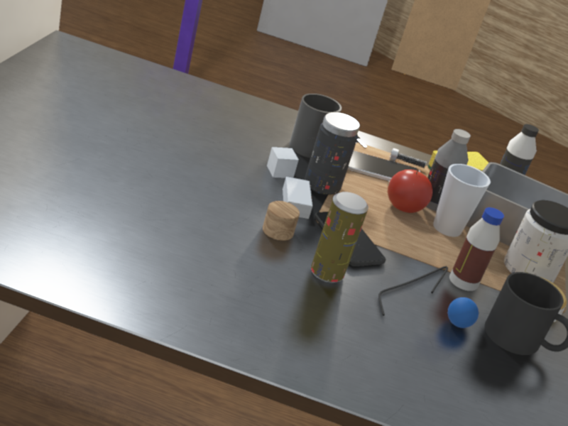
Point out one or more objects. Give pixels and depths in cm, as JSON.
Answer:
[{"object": "mug", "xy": [525, 319], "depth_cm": 116.3}]

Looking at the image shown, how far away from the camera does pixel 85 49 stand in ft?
5.627

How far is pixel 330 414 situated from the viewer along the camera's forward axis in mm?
1024

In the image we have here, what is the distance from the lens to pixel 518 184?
5.021 feet

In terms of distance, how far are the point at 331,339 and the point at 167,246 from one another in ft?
0.925

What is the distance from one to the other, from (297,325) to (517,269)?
43.6 centimetres

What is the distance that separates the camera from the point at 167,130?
1.504 meters

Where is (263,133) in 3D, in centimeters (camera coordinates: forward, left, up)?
(159.0, 4.1, 15.5)

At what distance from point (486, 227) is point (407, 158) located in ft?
1.280

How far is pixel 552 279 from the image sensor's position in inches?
53.34

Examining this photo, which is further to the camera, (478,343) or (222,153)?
(222,153)

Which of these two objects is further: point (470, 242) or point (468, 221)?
point (468, 221)

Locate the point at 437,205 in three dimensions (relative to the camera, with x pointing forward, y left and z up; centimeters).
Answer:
(148.6, -27.8, 1.4)

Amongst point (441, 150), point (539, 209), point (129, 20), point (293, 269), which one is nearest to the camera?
point (293, 269)

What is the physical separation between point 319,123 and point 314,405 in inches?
25.05

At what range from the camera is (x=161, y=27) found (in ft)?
13.394

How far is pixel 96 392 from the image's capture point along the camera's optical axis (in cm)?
200.2

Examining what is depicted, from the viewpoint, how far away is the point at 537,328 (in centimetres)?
116.9
